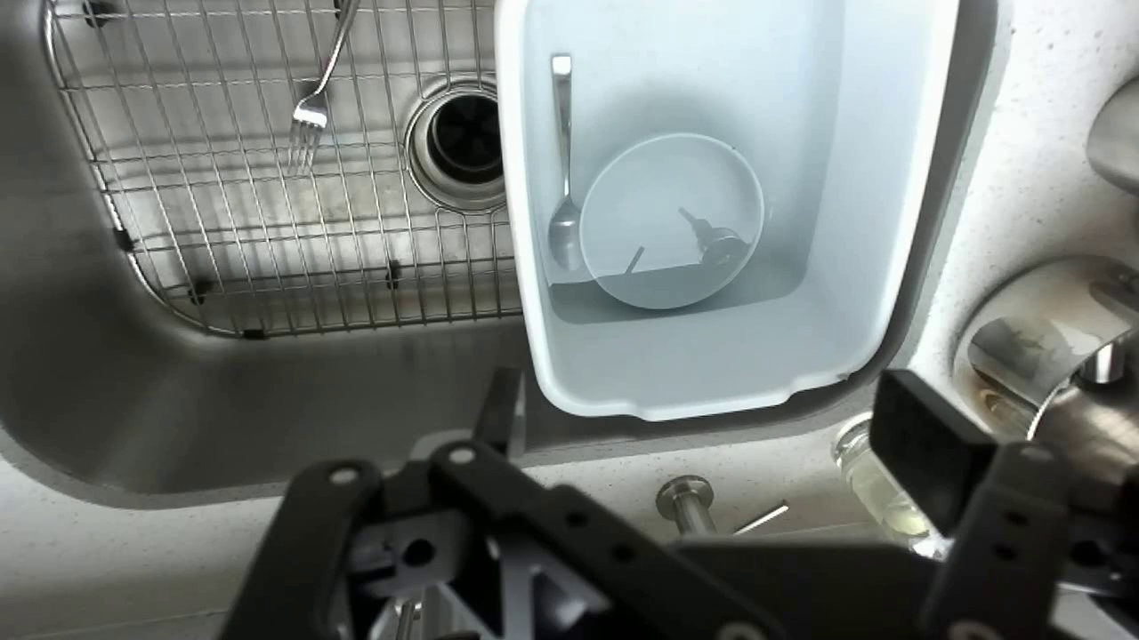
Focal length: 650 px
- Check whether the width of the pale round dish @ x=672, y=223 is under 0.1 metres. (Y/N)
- N
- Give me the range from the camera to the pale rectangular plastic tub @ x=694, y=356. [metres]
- I'd say 0.551 metres.
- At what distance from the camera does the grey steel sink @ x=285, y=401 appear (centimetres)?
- Estimated at 61.1 centimetres.
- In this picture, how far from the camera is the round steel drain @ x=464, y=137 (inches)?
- The camera is 24.9 inches from the round steel drain @ x=464, y=137.
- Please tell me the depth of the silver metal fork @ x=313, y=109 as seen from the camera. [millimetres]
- 577 millimetres, roughly.
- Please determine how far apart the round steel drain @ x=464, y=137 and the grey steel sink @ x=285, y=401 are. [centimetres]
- Looks like 30.3 centimetres.
